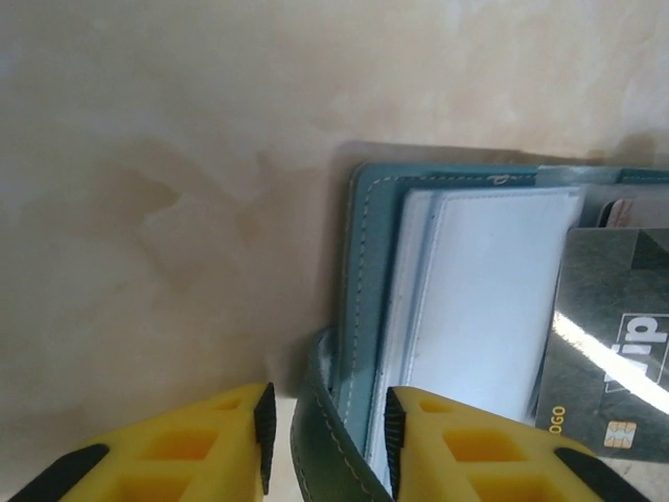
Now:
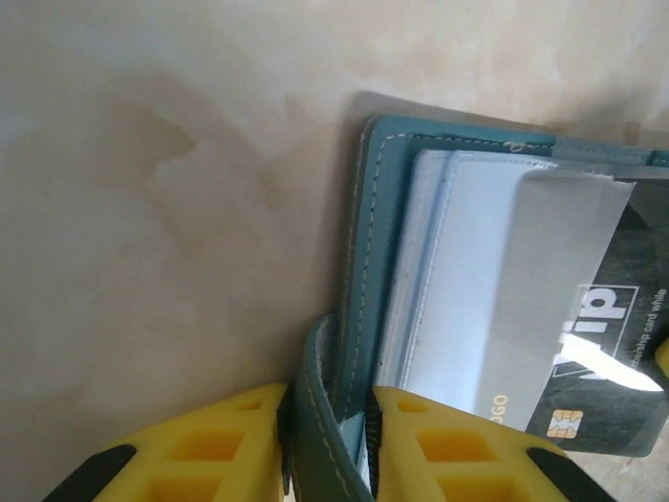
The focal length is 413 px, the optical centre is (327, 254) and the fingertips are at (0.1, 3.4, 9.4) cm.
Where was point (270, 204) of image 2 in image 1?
[247, 242]
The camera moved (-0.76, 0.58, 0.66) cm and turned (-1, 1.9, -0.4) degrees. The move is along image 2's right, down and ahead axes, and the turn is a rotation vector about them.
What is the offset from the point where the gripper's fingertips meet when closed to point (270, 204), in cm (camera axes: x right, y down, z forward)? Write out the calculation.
In image 1: (247, 242)
Lens distortion: small
Without the rotation = (247, 242) rotated by (1, -1.9, 0.4) degrees = (233, 234)
Shift in x = 233 - 270 = -37 px
Pixels from centre = 233 - 327 = -94 px
Depth = (focal length × move right - pixels from centre × move ahead) / shift = (413 × (-0.76) - (-94) × 0.66) / (-37) = (-313.88 - (-62.04)) / (-37) = -251.84 / (-37) = 6.8 cm
Right of the camera = (x - centre x) × depth / focal length = (270 - 327) × 6.8 / 413 = -0.9 cm
Down from the camera = (y - centre y) × depth / focal length = (204 - 254) × 6.8 / 413 = -0.8 cm
Offset = (right, down, depth) - fingertips = (-0.9, -0.8, 6.8) - (0.1, 3.4, 9.4) = (-1.0, -4.2, -2.6) cm
If I closed now, would that point be between the fingertips? no
